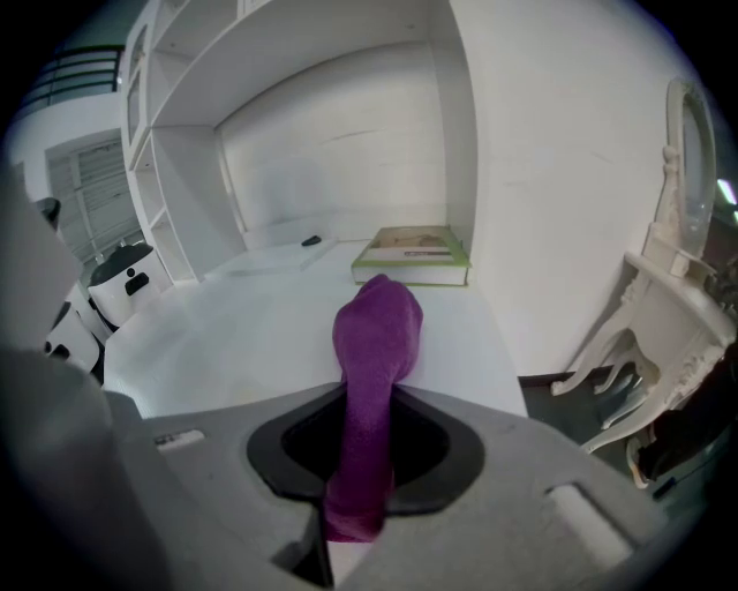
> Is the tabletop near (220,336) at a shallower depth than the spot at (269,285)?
yes
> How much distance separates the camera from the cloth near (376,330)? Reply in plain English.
The cloth near (376,330) sits 10.7 cm from the camera.
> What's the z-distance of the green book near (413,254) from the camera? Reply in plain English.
In this image, the depth of the green book near (413,254) is roughly 24.4 cm.
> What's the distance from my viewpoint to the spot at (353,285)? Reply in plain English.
Seen from the camera, the spot at (353,285) lies at a depth of 25.3 cm.
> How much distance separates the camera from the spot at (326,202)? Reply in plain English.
Measured from the camera, the spot at (326,202) is 44.0 cm away.
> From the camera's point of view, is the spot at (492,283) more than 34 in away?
no
